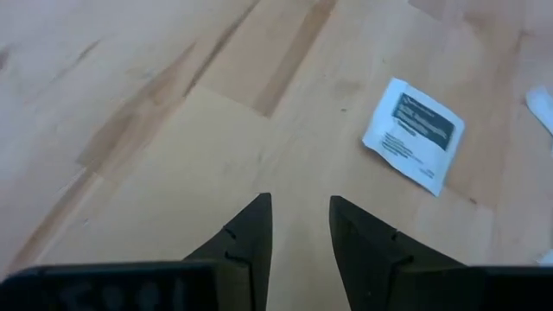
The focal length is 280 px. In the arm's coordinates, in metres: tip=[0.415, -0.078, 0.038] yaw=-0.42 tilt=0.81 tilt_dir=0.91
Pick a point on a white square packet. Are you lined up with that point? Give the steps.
White square packet: at (416, 130)
Going straight down, the gripper lands at: (289, 219)
Gap right in the picture ≈ 0.073 m
Gap up in the picture ≈ 0.052 m
Picture right, in the arm's axes = (cos(yaw), sin(yaw)) = (cos(-0.42), sin(-0.42)) = (0.913, -0.408)
Picture up, in the arm's axes = (-sin(yaw), cos(yaw)) = (0.408, 0.913)
Move = gap right × picture right + gap up × picture up = 0.073 × (0.913, -0.408) + 0.052 × (0.408, 0.913) = (0.088, 0.018) m
New position = tip + move = (0.415, -0.078) + (0.088, 0.018) = (0.503, -0.060) m
Length of the move = √(0.088² + 0.018²) = 0.090 m
Lined up (within 0.02 m)? 0.090 ≥ 0.02, so no
